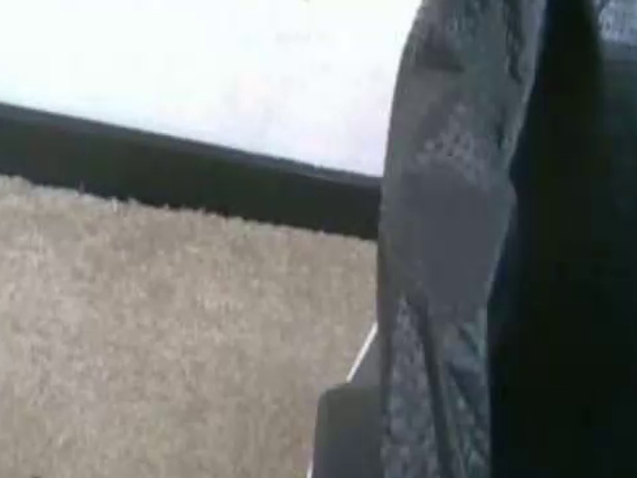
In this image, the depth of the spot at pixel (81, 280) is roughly 52.0 centimetres.
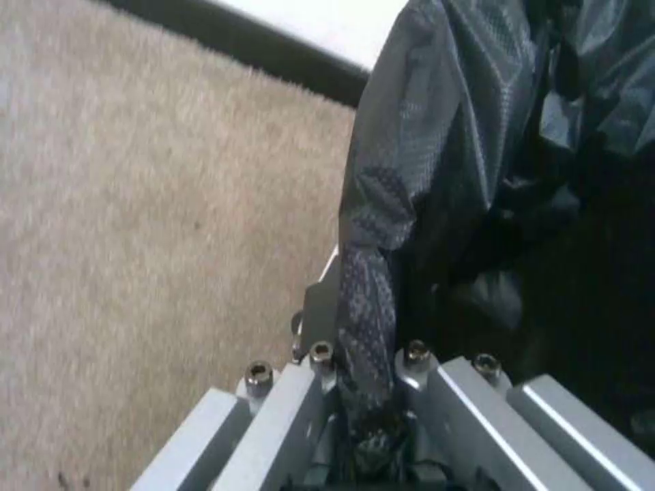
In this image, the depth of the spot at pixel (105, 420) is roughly 29.2 centimetres.
